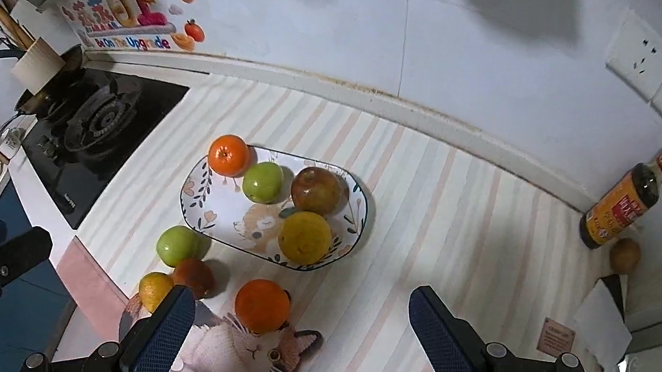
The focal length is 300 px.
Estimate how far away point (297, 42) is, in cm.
43.5
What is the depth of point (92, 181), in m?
0.510
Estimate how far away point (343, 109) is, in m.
0.492
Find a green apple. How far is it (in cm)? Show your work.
Position in the image: (261, 182)
Edges: (261, 203), (264, 162)
Size in pixels = sqrt((264 - 261)^2 + (203 - 162)^2) = 41 px
True size ≈ 5.5 cm
Distance = focal length * true size / size in pixels = 300 * 5.5 / 41 = 40.2 cm
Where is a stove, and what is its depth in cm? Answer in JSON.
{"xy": [90, 133], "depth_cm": 56.4}
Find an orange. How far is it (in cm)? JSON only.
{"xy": [261, 304], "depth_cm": 31.2}
